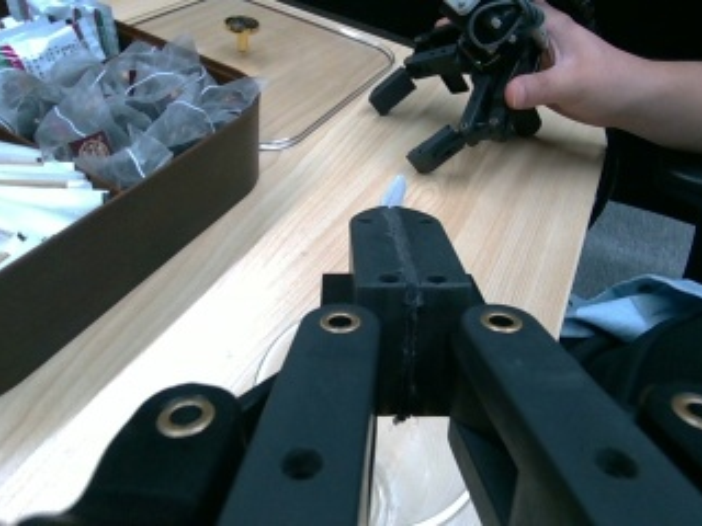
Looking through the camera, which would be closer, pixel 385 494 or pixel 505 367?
pixel 505 367

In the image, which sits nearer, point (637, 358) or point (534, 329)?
point (534, 329)

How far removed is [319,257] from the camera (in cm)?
29.7

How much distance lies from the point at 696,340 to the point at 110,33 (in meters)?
0.439

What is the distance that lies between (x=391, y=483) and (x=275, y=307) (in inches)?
4.38

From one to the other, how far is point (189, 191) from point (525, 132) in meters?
0.303

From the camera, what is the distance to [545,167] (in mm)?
407

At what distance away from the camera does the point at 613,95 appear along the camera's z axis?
0.344 m

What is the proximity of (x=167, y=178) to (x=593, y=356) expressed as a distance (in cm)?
31.2

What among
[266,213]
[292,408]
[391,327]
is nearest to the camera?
[292,408]

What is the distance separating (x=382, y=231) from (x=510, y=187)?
0.289 meters

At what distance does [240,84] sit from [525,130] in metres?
0.256

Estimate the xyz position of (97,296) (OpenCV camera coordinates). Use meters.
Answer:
(-0.128, 0.017, 0.240)

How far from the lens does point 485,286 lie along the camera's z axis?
30.1cm

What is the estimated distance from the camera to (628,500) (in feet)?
0.151

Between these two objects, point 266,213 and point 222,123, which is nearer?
point 222,123

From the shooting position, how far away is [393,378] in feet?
0.302

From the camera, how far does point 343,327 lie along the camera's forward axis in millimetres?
79

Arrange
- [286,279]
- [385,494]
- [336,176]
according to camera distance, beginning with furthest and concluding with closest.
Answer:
[336,176], [286,279], [385,494]

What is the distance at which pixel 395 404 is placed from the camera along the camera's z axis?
3.66 inches

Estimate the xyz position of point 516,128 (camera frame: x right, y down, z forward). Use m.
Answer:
(0.146, -0.119, 0.416)

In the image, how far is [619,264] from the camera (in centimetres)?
135.3

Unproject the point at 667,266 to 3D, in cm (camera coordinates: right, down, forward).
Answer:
(93.2, 1.0, 137.9)
